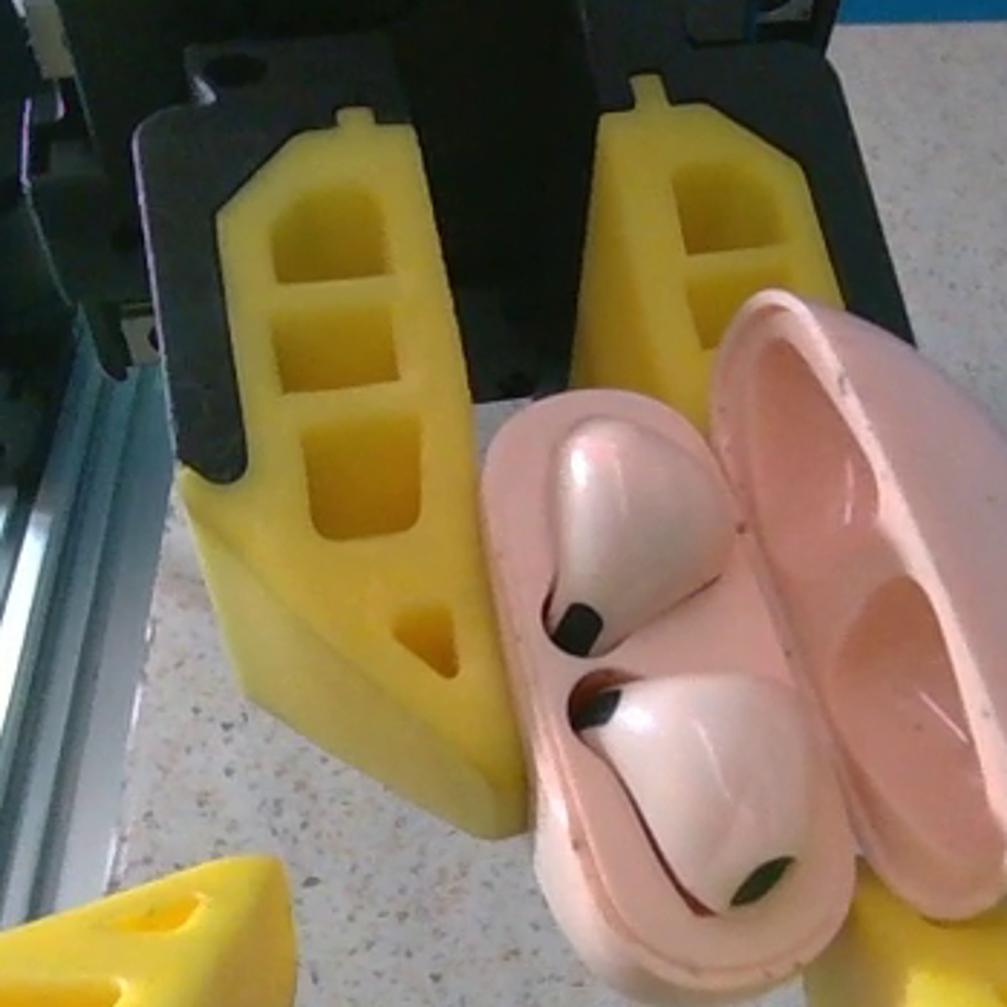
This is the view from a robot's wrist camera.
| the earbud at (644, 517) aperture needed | 1.3 centimeters. |
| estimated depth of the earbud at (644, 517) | 8.4 centimeters. |
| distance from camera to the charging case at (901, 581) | 7.8 centimeters. |
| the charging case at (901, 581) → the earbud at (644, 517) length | 1.9 centimeters. |
